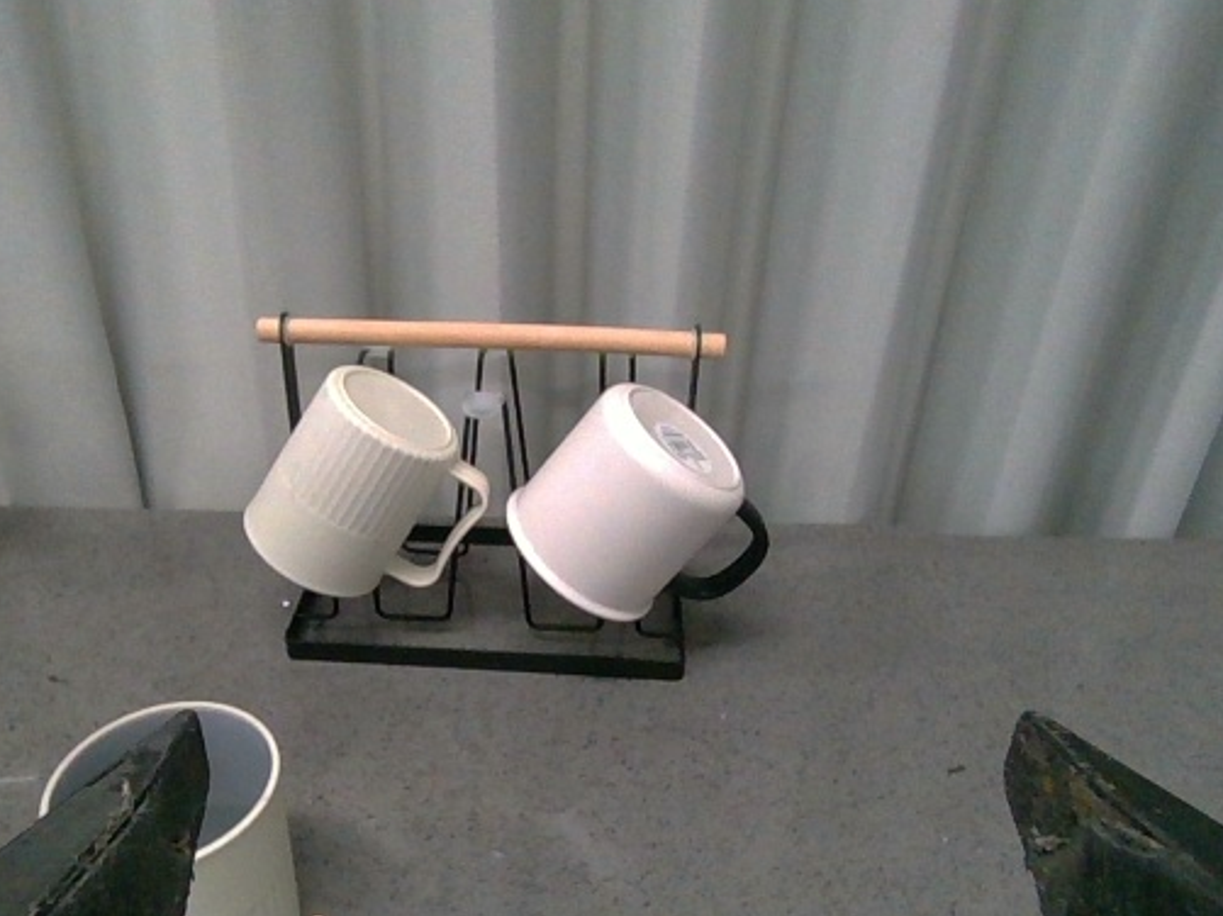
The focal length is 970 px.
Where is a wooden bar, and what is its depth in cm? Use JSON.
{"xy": [303, 330], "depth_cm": 51.9}
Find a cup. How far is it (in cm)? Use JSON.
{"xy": [634, 493], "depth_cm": 44.9}
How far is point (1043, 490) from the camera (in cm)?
68.0
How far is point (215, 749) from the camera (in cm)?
37.8
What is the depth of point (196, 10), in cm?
52.9
